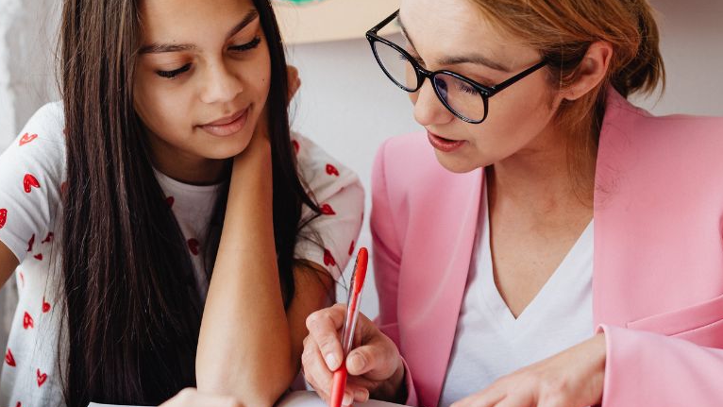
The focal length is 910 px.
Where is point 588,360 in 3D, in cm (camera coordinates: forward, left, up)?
(93, -23, -16)

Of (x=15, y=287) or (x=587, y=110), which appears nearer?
(x=587, y=110)

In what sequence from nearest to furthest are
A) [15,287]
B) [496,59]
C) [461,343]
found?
[496,59] → [461,343] → [15,287]

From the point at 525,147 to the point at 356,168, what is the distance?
0.55 meters

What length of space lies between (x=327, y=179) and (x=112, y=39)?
15.2 inches

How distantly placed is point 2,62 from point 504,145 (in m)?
0.91

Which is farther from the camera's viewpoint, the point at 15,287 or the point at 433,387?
the point at 15,287

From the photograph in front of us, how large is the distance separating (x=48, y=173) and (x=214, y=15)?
0.31 m

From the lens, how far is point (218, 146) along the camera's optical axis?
1.14 m

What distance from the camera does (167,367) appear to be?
1.20 metres

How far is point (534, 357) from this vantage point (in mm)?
1144

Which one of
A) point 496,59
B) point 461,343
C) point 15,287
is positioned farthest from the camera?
point 15,287

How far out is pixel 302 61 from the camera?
1646 mm

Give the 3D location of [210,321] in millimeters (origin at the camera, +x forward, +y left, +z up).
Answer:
(1110, 183, -142)

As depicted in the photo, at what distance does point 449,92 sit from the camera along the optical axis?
1039mm

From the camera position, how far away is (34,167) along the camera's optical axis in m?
1.16

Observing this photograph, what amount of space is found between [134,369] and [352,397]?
12.5 inches

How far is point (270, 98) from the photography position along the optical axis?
124cm

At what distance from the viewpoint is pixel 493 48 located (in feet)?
3.30

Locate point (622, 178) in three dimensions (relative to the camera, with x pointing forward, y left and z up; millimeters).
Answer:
(1136, -324, 32)

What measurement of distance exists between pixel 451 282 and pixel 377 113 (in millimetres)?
547

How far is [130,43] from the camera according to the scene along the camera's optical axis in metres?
1.07
